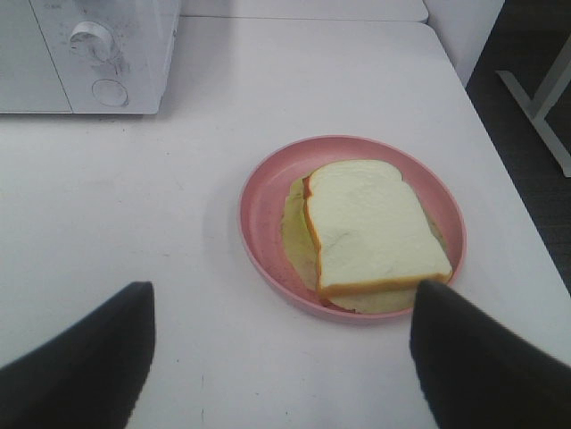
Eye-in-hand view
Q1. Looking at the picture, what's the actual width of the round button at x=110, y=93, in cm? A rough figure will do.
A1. I'd estimate 4 centimeters.

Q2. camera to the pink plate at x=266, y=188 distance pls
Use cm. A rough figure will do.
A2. About 45 centimeters from the camera.

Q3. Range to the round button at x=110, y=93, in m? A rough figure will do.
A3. Close to 0.48 meters.

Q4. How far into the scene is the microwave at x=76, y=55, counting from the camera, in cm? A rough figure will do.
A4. Its depth is about 45 centimeters.

